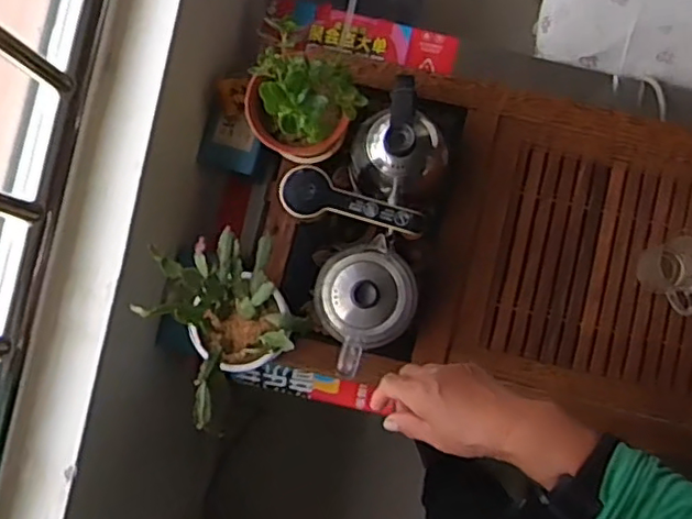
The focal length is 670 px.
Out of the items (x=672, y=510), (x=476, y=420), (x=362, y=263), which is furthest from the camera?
(x=362, y=263)

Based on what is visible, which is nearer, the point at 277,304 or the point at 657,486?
the point at 657,486

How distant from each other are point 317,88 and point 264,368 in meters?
0.419

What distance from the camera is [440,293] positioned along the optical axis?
948 mm

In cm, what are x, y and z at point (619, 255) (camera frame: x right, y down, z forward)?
(38.5, -0.5, 92.1)

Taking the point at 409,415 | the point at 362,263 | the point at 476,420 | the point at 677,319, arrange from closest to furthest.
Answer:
the point at 476,420
the point at 409,415
the point at 362,263
the point at 677,319

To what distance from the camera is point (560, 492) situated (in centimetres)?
49.3

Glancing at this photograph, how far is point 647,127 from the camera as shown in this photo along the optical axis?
911 millimetres

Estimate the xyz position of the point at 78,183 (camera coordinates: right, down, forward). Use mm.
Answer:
(-314, -91, 817)

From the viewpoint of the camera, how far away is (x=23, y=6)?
846mm

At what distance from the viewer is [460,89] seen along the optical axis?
942 mm

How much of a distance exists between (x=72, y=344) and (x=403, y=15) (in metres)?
0.766

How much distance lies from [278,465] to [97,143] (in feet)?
2.567

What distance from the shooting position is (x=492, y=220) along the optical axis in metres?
0.938

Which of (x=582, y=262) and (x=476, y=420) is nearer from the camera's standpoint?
(x=476, y=420)

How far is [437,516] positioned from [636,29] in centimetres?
80.7

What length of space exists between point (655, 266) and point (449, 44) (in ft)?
1.497

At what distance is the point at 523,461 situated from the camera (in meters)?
0.504

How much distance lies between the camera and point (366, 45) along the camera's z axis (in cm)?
104.6

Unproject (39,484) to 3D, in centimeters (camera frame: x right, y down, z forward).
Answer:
(-34.2, 25.2, 78.8)

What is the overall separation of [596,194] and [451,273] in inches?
9.29

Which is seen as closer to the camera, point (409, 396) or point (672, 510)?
point (672, 510)

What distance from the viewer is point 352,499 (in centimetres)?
136.9
